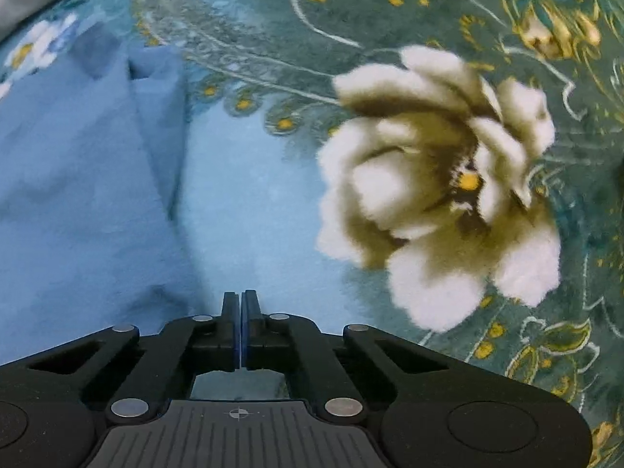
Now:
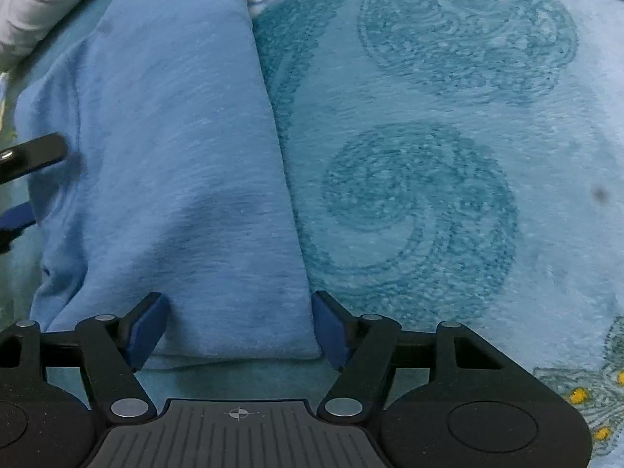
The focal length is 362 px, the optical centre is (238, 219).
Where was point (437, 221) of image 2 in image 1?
[59, 325]
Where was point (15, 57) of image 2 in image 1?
out of view
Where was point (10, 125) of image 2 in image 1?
out of view
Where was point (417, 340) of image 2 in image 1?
on the gripper
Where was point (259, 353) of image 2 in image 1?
out of view
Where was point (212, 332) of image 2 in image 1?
out of view
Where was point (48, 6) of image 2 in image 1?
out of view
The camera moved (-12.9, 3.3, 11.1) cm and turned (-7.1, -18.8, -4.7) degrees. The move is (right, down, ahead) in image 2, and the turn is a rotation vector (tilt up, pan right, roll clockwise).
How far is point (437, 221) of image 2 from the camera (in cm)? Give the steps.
Same point in image 1: (59, 325)
Lens distortion: too large to triangulate
Estimated depth ≈ 13.3 cm
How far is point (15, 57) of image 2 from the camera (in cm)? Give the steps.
Same point in image 1: out of view, so can't triangulate
Estimated depth ≈ 37.5 cm
